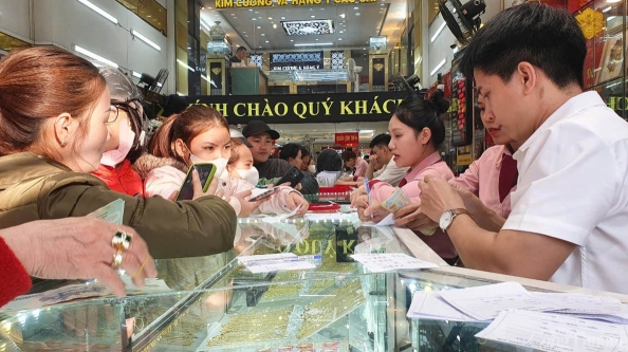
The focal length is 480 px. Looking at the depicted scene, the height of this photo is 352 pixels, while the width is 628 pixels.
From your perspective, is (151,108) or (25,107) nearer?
(25,107)

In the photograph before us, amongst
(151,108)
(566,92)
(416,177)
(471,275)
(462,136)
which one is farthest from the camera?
(151,108)

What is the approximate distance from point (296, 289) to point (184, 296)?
0.25 meters

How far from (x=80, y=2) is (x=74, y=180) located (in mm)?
7319

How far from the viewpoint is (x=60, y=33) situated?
21.9ft

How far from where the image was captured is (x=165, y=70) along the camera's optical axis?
903 centimetres

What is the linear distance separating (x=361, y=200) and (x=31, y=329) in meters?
1.69

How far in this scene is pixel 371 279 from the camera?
44.2 inches

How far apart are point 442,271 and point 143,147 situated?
1715 mm

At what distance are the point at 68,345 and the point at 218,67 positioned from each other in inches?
421

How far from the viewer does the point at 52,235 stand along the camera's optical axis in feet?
2.48

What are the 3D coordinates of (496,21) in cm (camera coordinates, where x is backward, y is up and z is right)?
(-145, 47, 55)

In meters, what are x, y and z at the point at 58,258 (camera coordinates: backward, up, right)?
(-0.76, -0.13, -0.40)

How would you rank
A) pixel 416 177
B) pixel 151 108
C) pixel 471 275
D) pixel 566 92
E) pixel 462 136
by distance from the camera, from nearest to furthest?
pixel 471 275
pixel 566 92
pixel 416 177
pixel 462 136
pixel 151 108

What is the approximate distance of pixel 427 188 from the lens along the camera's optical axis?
1704mm

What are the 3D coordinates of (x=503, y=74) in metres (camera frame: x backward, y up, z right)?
(-1.44, 0.30, 0.57)

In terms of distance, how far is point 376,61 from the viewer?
37.1ft

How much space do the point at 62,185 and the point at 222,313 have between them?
0.47 m

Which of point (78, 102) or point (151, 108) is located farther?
point (151, 108)

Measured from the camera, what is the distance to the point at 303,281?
44.1 inches

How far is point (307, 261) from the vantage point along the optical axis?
4.36 ft

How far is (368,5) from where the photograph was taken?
11255mm
